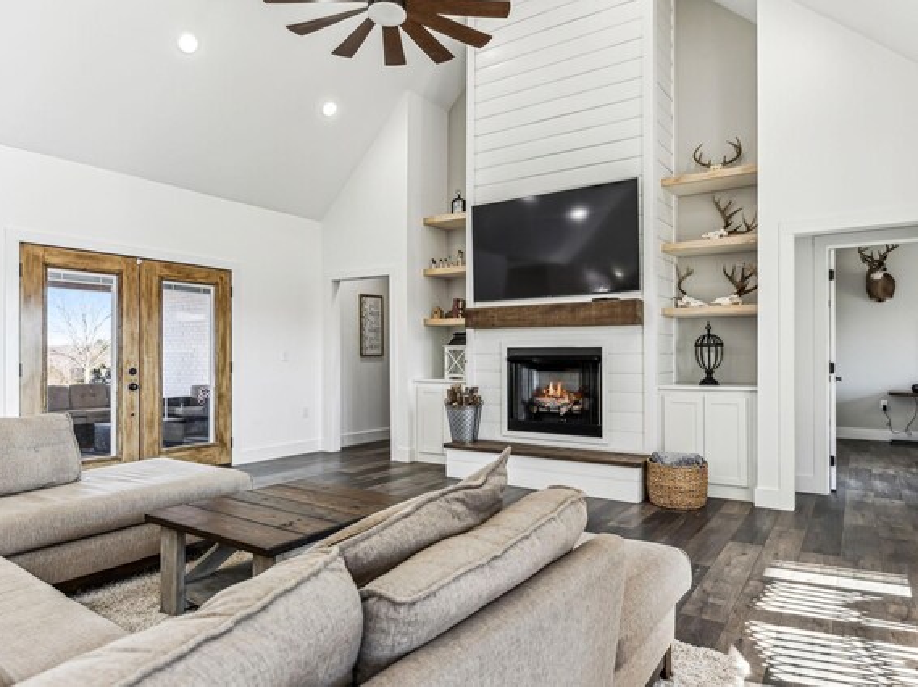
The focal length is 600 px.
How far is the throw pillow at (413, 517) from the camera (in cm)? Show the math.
Opposite edges: (322, 547), (509, 448)
True size ≈ 43.9 cm
Apparent size = √((509 - 322)² + (547 - 448)²) = 212 px
Depth = focal length · true size / apparent size = 600 · 43.9 / 212 = 124.2 cm
